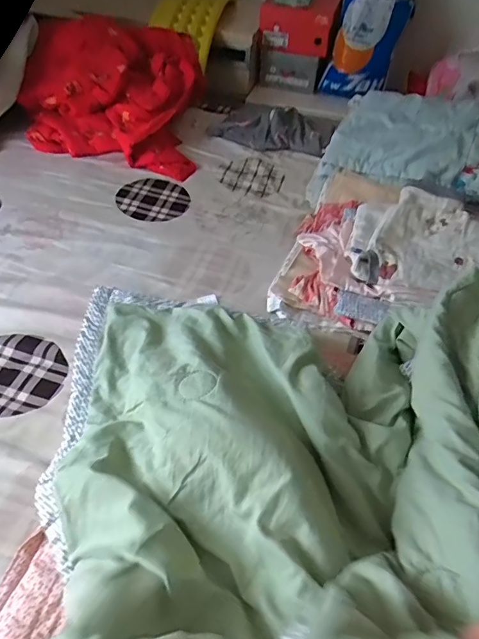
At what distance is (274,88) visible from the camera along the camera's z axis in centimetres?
177.0

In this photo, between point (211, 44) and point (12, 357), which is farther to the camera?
point (211, 44)

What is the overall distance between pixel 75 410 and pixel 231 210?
25.06 inches

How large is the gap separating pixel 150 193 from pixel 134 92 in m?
0.394

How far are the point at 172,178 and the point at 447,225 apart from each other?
695 millimetres

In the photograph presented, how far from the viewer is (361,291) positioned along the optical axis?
0.914 m

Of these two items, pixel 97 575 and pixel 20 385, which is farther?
pixel 20 385

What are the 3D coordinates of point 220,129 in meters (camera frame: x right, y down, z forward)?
(-0.056, -0.571, 1.366)

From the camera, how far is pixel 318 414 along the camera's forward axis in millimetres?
631

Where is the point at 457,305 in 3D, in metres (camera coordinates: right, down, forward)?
(0.337, -0.021, 0.706)

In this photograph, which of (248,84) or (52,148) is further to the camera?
(248,84)

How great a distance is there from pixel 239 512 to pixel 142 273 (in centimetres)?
60.0

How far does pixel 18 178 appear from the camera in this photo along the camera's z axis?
1.210 m

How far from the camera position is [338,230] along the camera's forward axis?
1.045 m

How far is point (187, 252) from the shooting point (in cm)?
104.0

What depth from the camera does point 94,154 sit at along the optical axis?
50.46 inches

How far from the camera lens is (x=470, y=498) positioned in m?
0.503

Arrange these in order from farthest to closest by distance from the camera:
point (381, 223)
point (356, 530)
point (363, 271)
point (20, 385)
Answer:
point (381, 223) > point (363, 271) > point (20, 385) > point (356, 530)

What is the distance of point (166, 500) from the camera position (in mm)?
557

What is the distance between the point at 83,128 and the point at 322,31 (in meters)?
0.865

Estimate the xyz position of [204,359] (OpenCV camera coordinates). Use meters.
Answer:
(-0.054, 0.063, 0.706)

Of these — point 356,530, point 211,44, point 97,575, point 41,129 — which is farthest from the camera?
point 211,44

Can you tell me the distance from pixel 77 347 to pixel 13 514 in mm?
295
